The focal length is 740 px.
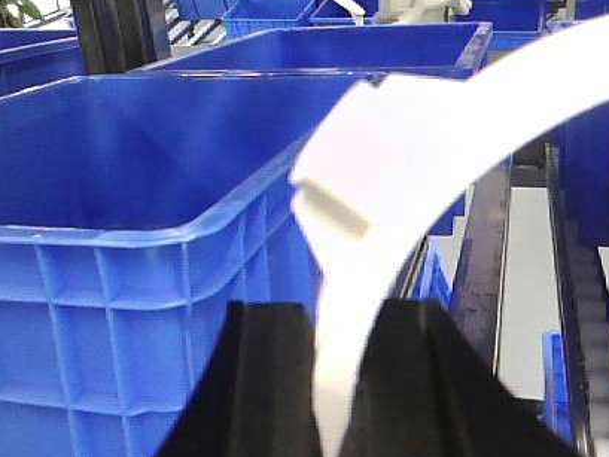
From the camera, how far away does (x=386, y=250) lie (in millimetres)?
100

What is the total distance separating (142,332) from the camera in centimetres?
30.0

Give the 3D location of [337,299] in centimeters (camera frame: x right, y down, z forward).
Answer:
(0.4, 1.0, 10.0)

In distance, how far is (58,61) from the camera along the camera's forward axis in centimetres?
98.4

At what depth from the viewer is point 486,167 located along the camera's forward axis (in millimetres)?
96

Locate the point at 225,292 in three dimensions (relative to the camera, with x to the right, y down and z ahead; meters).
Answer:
(-0.034, 0.027, 0.322)

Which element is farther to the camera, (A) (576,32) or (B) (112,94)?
(B) (112,94)

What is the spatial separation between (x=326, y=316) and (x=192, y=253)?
0.190m

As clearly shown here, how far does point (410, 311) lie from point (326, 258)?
0.016 meters

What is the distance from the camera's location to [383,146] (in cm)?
10.0

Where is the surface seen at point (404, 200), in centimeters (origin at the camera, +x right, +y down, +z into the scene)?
(1.3, -0.4, 9.9)

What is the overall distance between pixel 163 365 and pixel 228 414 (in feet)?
0.736

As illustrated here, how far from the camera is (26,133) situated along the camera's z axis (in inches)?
25.62

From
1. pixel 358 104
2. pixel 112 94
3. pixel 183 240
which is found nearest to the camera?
pixel 358 104

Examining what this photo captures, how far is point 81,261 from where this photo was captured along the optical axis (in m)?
0.288

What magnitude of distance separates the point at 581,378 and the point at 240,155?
378 millimetres

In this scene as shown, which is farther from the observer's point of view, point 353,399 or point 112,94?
point 112,94

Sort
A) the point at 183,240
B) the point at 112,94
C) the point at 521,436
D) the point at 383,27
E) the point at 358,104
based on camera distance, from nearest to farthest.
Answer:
the point at 521,436, the point at 358,104, the point at 183,240, the point at 112,94, the point at 383,27

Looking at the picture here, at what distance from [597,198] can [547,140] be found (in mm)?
218

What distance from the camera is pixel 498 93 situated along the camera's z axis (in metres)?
0.097

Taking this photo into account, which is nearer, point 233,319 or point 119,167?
point 233,319

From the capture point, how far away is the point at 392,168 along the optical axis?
99 mm

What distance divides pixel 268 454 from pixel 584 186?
0.634 metres
